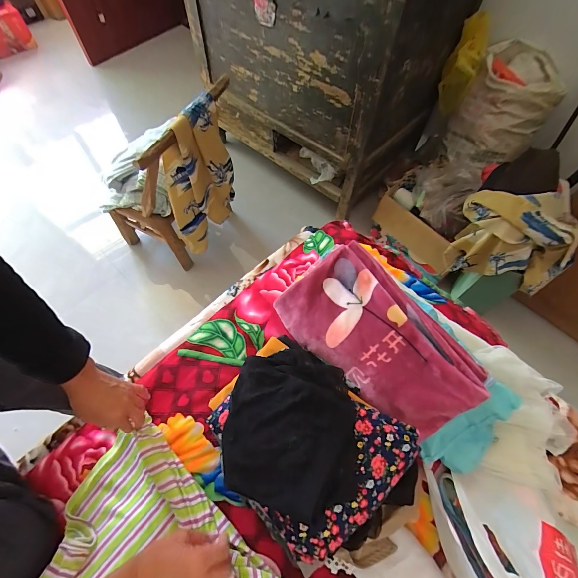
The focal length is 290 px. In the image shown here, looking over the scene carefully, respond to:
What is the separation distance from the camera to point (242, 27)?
1146 mm

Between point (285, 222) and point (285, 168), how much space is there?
11.13 inches

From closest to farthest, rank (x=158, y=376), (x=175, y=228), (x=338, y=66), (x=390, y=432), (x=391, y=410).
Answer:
1. (x=390, y=432)
2. (x=391, y=410)
3. (x=158, y=376)
4. (x=338, y=66)
5. (x=175, y=228)

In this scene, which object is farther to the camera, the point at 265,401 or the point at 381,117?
the point at 381,117

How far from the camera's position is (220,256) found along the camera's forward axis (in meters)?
1.490

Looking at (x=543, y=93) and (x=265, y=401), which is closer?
(x=265, y=401)

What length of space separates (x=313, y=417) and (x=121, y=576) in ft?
0.982

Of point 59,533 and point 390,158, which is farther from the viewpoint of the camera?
point 390,158

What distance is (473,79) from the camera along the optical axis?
3.367ft

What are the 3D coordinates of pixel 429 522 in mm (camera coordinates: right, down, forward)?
(241, 401, 506)

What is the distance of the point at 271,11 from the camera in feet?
3.453

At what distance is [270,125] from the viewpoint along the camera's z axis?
1315mm

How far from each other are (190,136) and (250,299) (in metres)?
0.556

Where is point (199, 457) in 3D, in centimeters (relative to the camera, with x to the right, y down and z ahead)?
(-16.4, 30.7, 53.7)

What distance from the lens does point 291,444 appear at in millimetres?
382

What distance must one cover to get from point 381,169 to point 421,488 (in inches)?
47.57

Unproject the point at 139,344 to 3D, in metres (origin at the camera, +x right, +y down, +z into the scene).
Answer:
(-0.581, 0.214, 1.145)

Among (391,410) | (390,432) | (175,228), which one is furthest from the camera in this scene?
(175,228)

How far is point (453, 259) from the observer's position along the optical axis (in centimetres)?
110.7

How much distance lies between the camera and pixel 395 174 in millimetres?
1438

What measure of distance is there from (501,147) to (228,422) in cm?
131.6

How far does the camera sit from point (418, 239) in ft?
3.986

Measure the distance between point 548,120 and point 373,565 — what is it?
1.417 m
